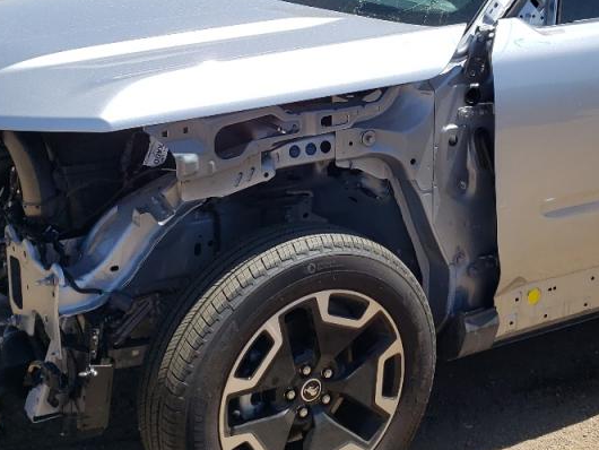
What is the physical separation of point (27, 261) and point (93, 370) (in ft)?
1.25

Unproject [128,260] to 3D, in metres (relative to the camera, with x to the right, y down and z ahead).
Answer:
(-0.46, 0.09, 3.10)

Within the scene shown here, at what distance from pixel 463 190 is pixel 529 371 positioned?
1249 mm

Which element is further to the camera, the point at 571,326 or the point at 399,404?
the point at 571,326

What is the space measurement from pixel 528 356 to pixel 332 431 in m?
1.45

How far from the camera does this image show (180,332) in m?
3.02

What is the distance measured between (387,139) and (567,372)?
5.31ft

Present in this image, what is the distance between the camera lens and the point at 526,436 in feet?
12.9

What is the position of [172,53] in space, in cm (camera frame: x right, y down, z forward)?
(-34, -47, 307)

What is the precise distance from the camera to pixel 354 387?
131 inches

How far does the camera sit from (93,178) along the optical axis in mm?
3292

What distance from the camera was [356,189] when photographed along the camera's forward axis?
11.2ft

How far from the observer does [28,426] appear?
13.0 feet

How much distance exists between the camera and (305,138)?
315cm

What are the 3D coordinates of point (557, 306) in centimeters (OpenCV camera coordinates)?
(86, 27, 373)

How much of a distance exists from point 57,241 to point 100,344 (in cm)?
32

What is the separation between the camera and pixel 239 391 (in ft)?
10.3

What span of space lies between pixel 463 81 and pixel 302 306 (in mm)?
823

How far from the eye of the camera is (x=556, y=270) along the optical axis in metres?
3.65

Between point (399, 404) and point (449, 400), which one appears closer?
point (399, 404)

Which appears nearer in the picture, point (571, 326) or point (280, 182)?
point (280, 182)
